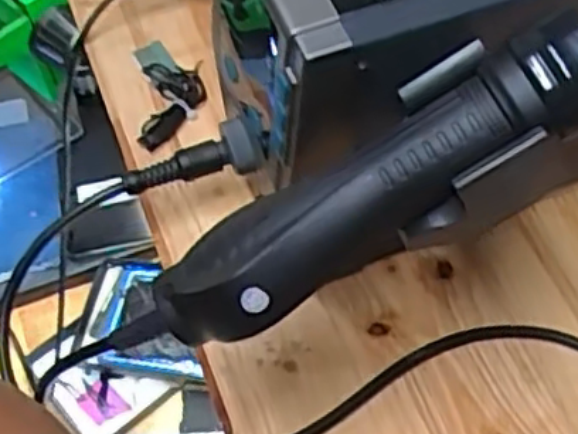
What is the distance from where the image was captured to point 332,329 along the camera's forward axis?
42.3cm

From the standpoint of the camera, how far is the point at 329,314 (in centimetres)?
42.1

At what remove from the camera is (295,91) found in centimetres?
31.4

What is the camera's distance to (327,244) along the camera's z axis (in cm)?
31.4

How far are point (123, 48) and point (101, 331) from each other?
291mm

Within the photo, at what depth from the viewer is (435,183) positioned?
1.005ft

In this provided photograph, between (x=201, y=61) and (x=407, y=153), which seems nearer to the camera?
(x=407, y=153)

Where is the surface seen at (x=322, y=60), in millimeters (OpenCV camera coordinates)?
(12, -55, 302)

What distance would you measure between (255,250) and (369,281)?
136 millimetres

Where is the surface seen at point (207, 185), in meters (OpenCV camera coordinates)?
(-0.042, -0.017, 0.459)

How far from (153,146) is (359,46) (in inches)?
7.89

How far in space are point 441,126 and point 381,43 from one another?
0.121 feet

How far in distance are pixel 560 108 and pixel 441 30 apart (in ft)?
0.17

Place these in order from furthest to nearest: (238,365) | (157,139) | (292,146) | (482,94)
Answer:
(157,139)
(238,365)
(292,146)
(482,94)

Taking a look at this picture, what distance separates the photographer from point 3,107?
0.81 metres

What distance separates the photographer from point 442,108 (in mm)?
302

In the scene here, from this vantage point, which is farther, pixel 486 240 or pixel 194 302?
pixel 486 240

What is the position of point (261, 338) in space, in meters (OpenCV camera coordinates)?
(-0.013, 0.056, 0.409)

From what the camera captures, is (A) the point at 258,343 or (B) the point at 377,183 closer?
(B) the point at 377,183

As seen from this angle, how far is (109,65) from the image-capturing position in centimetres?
51.8

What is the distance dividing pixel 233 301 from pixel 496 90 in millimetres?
117

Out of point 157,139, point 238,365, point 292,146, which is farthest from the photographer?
point 157,139

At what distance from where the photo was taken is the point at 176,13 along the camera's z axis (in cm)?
53.7
